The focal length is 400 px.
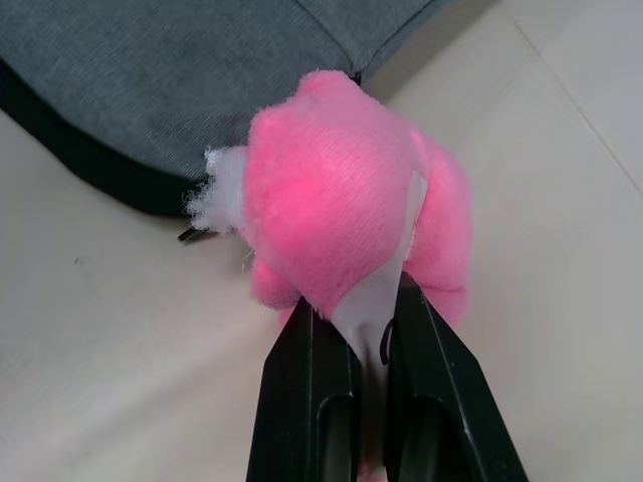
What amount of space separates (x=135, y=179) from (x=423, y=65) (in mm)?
117

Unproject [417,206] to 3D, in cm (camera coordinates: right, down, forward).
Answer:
(1.9, -0.7, 7.6)

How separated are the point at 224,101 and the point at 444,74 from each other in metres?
0.095

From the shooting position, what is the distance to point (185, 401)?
0.108m

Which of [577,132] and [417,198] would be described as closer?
[417,198]

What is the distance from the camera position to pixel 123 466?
10.3 cm

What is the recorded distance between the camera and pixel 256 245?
0.230ft

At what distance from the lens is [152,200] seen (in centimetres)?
11.4

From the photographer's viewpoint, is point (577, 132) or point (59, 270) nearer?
point (59, 270)

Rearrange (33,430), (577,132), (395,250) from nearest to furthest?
(395,250)
(33,430)
(577,132)

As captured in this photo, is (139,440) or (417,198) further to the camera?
(139,440)

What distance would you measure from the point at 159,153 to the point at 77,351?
0.191 ft

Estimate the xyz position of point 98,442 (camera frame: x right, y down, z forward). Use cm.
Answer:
(-5.8, 5.2, 10.3)

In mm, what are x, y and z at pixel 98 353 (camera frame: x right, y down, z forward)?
(-60, 30, 107)

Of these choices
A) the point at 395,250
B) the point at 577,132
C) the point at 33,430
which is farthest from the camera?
the point at 577,132

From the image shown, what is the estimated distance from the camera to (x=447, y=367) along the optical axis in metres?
0.061

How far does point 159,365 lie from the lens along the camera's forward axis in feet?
0.359

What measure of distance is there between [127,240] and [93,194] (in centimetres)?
1.7

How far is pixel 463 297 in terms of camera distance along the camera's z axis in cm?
10.4

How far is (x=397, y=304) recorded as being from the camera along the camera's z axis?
0.072 metres

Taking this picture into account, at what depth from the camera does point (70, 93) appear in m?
0.106

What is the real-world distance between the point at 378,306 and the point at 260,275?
0.072ft

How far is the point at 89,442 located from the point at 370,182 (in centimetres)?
10.0
